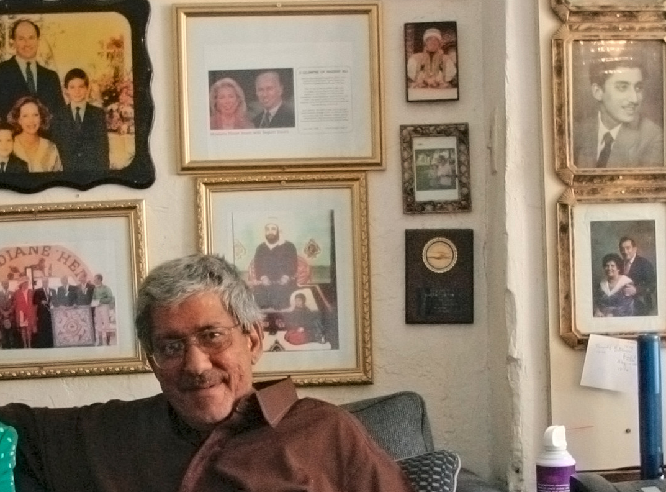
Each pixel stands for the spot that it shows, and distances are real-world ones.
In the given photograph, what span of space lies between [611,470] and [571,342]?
24 cm

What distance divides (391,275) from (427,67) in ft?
1.39

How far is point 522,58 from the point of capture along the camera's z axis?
2.07 metres

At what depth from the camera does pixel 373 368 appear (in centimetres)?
222

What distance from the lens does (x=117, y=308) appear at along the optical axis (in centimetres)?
221

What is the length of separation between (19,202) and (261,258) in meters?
0.49

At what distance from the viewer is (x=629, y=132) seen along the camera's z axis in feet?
6.68

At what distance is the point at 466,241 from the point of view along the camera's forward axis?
2226 millimetres

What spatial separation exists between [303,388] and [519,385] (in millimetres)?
447

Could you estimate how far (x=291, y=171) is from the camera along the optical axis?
2225mm

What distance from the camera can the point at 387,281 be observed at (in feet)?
7.33

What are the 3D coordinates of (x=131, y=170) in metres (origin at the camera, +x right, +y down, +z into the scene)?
(-0.40, -0.15, 2.21)

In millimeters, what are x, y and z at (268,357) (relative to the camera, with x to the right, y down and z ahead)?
(-129, 225, 2200)

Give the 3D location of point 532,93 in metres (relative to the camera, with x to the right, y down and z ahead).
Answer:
(0.37, -0.28, 2.06)

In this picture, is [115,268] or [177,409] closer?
[177,409]

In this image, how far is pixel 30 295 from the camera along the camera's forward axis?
2194 millimetres

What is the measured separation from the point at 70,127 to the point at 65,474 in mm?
744

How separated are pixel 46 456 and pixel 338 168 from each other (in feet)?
2.67

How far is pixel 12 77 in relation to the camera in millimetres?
2220

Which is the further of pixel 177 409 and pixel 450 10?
pixel 450 10

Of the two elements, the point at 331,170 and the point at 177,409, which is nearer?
the point at 177,409
